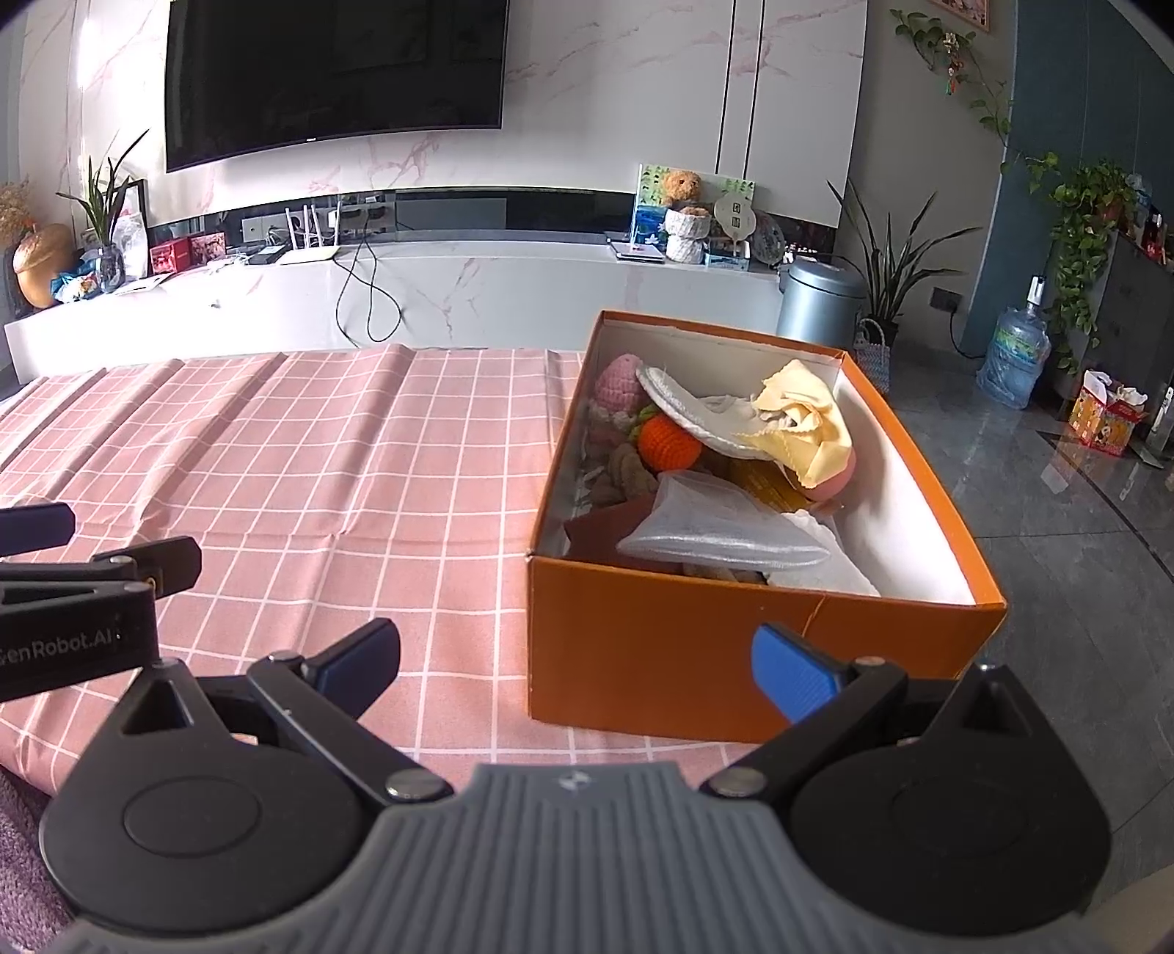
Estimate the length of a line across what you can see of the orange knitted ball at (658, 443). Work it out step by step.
Physical size: about 4.2 cm
Edges: (640, 430), (692, 468)
Apparent size = sqrt((692 - 640)^2 + (468 - 430)^2) = 64 px
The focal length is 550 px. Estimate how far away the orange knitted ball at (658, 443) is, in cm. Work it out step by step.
Distance from the camera = focal length * physical size / apparent size = 550 * 4.2 / 64 = 36.1 cm
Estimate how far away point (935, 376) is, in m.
1.894
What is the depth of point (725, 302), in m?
1.591
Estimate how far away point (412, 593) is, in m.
0.328
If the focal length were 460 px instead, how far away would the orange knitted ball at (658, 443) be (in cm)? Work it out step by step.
Distance from the camera = focal length * physical size / apparent size = 460 * 4.2 / 64 = 30.2 cm
